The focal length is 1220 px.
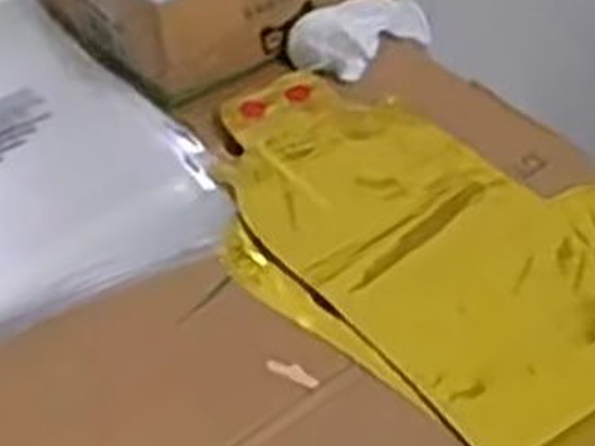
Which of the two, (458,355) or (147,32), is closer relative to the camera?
(458,355)

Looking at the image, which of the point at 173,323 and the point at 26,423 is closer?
the point at 26,423

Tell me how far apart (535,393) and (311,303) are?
12.1 cm

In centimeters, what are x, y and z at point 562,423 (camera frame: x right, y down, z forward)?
(12.6, 9.5, 56.3)

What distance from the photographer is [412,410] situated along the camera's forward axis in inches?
22.32

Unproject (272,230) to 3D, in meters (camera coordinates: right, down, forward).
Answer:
(-0.013, 0.004, 0.652)

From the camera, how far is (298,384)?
576 millimetres

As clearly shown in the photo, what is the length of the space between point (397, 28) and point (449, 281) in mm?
244

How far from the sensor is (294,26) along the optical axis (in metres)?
0.74

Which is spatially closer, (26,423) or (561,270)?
(26,423)

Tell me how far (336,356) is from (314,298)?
0.135 ft

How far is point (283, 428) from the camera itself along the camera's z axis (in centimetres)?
55.7

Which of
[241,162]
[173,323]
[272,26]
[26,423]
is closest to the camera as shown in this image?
[26,423]

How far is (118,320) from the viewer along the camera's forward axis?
583 mm

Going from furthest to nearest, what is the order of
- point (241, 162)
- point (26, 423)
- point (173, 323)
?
point (241, 162) > point (173, 323) > point (26, 423)

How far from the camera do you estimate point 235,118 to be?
2.313 feet

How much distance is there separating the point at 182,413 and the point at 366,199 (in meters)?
0.18

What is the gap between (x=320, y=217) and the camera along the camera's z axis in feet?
2.19

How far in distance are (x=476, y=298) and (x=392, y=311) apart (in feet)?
0.14

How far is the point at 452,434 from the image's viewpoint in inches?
21.98

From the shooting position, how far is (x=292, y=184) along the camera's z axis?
0.67 metres

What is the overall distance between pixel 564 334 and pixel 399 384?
3.53 inches

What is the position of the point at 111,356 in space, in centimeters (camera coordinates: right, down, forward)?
(-8.5, 6.2, 56.5)
